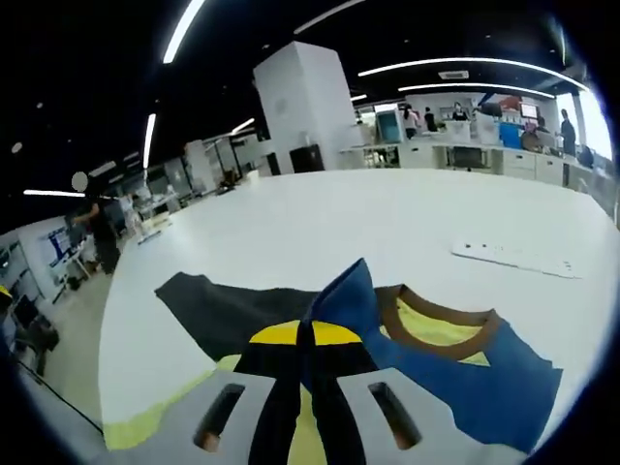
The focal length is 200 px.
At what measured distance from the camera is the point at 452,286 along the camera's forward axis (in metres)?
0.209

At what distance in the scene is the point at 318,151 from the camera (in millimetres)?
2622

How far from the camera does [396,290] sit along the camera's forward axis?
0.213 m

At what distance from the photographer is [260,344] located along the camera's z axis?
8.2 cm

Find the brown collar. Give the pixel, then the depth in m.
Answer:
[441,320], 0.168 m

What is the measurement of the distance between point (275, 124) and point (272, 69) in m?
0.957

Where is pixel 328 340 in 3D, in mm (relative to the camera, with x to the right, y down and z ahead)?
(11, 49, 85)

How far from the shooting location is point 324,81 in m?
2.407

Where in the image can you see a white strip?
[518,257]

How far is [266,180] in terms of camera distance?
1.359 meters

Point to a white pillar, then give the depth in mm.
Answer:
[310, 111], 2427 mm

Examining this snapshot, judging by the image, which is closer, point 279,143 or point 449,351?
point 449,351

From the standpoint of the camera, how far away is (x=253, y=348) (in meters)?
0.078

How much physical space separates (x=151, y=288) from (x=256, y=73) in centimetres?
360.5

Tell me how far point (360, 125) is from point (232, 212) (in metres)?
2.044

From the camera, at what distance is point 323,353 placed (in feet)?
0.248

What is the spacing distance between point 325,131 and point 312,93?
0.582 m

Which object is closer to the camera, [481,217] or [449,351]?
[449,351]

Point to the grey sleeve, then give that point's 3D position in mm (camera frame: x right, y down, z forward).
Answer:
[228, 309], at (-116, 114, 276)

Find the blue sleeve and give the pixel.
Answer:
[455, 373]

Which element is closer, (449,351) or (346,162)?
(449,351)

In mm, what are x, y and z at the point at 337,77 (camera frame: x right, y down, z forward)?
(510, -2490, 2574)
